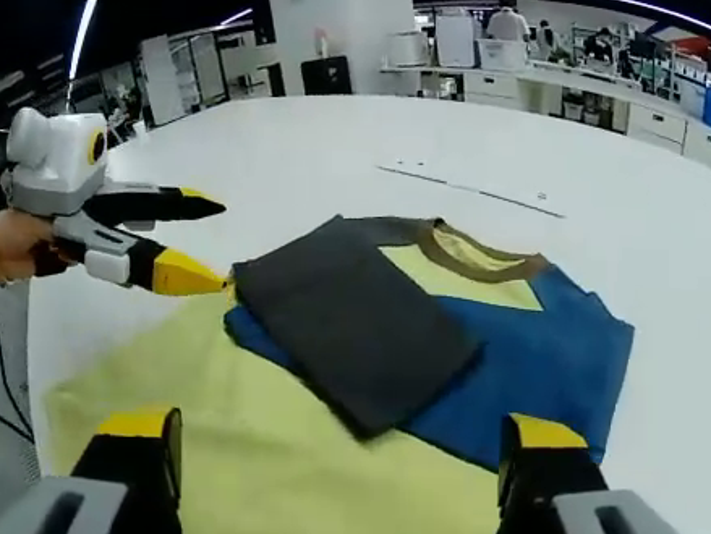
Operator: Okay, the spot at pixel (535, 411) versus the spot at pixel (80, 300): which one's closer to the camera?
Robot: the spot at pixel (535, 411)
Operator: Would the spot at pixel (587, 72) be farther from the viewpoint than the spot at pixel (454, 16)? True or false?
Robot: true
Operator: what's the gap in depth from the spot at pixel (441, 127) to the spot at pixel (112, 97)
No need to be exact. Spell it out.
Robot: one hundred thirty-six inches
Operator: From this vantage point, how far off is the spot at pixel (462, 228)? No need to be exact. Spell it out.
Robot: fourteen inches
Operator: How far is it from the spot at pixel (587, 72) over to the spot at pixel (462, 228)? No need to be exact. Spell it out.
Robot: one hundred seventy-nine inches
